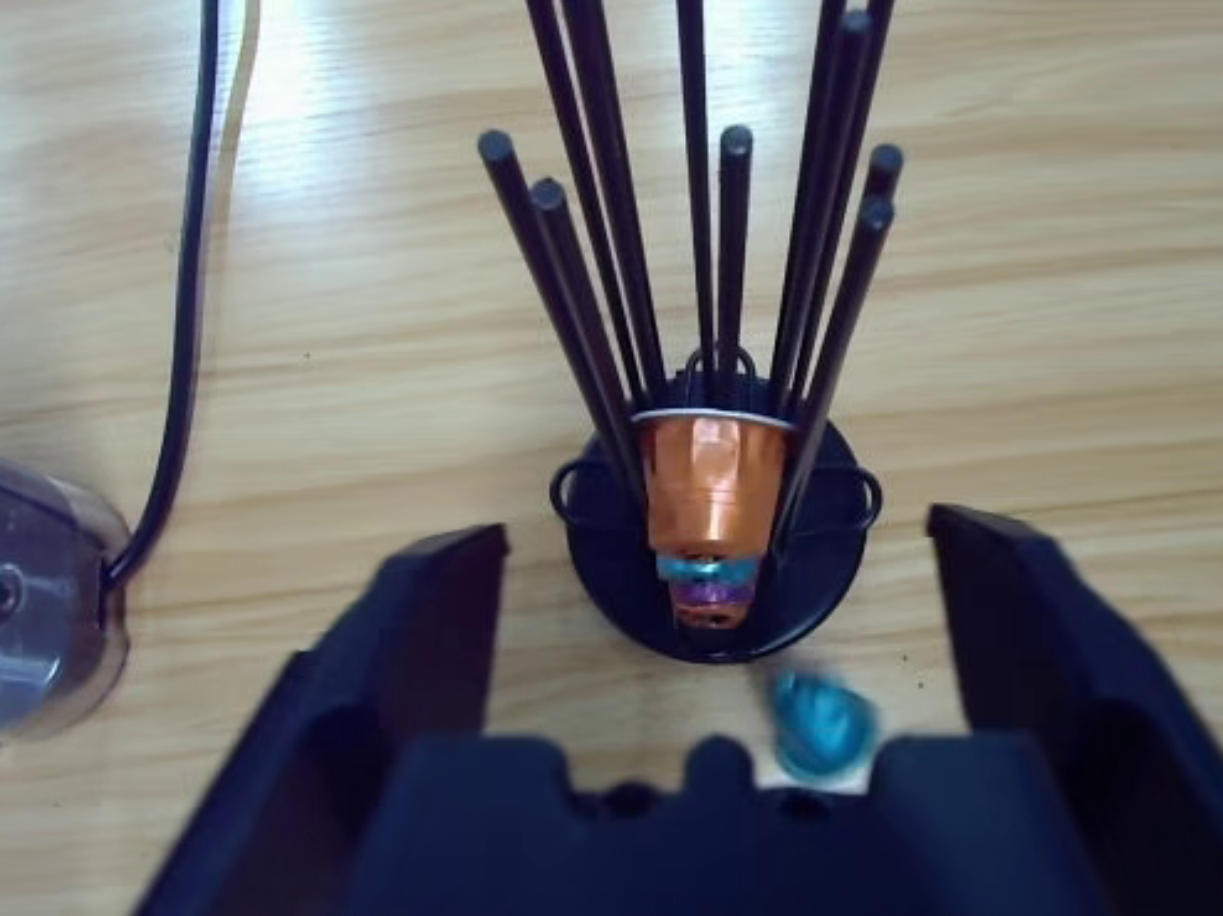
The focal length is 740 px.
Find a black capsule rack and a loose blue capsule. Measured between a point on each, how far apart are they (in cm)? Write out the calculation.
Black capsule rack: pixel (825, 565), depth: about 26.5 cm
Loose blue capsule: pixel (818, 724), depth: about 24.5 cm
Offset in the image plane: about 5.3 cm
Depth offset = 26.5 - 24.5 = 2.0 cm
Straight-line distance = sqrt(offset in the image plane^2 + depth offset^2) = sqrt(5.3^2 + 2.0^2) = 5.7 cm
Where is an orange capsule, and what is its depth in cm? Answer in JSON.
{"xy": [719, 483], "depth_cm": 13.9}
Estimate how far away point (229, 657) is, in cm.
26.3
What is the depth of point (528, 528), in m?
0.27
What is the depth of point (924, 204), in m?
0.30
